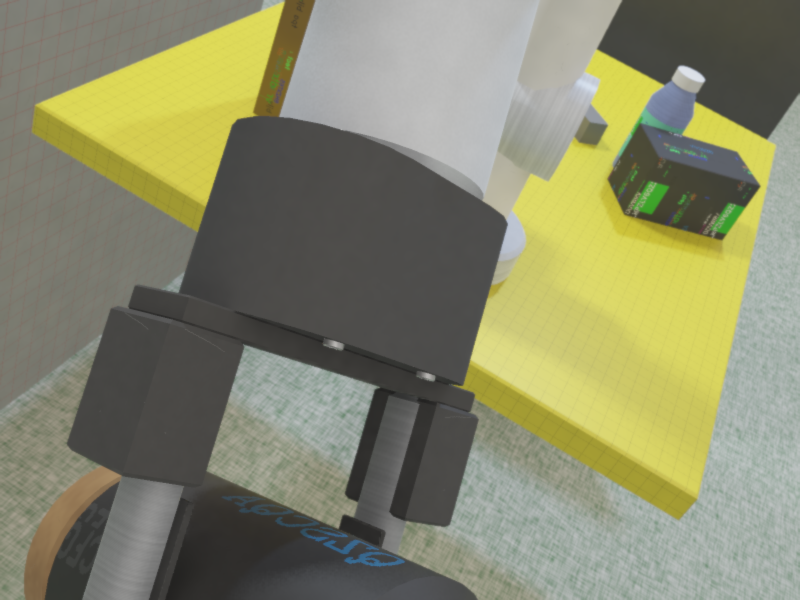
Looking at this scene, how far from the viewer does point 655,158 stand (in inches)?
35.95

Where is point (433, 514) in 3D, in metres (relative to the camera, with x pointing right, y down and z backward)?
(0.009, 0.060, -0.260)

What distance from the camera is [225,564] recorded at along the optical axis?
20.5 cm

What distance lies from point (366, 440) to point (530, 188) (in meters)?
0.687

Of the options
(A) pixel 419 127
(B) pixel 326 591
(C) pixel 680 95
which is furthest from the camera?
(C) pixel 680 95

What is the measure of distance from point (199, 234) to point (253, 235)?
2.2 centimetres

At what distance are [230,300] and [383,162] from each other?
46 millimetres

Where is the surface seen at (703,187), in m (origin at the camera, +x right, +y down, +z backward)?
(0.308, -0.114, -0.936)

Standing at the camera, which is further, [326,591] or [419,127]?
[419,127]

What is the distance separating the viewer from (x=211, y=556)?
208 mm

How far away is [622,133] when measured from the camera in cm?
111.1

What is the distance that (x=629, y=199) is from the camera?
945mm

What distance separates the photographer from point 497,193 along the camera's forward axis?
28.47 inches

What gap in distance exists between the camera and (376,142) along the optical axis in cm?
20.9

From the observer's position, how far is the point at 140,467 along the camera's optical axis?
7.48 inches

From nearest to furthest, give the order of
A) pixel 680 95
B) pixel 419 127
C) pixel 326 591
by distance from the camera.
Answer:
pixel 326 591 < pixel 419 127 < pixel 680 95

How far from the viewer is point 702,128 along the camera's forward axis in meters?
1.217

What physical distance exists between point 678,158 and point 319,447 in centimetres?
88.7

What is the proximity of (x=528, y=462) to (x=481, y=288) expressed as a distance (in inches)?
61.27

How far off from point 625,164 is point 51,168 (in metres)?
0.725

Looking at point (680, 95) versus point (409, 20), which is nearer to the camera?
point (409, 20)

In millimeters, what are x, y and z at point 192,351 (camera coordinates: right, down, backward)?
(-44, 11, -196)
